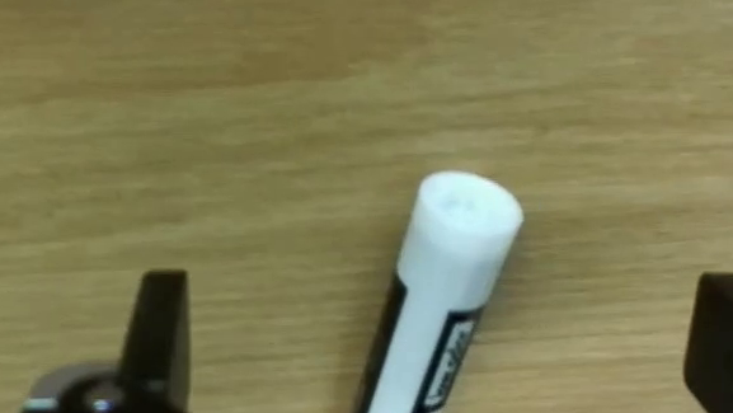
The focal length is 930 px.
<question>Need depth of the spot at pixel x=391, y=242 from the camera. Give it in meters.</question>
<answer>Looks like 0.182 m.</answer>
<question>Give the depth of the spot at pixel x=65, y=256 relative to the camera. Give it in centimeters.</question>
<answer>Around 17.1 cm.</answer>
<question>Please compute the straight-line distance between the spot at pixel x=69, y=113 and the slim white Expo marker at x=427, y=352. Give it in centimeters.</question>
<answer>They're about 7.9 cm apart.</answer>
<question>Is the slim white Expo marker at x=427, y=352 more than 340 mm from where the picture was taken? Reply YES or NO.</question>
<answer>NO</answer>
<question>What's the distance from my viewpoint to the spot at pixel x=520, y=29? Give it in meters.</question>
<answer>0.159 m or so.</answer>
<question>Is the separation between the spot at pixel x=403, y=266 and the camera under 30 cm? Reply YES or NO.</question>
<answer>YES</answer>
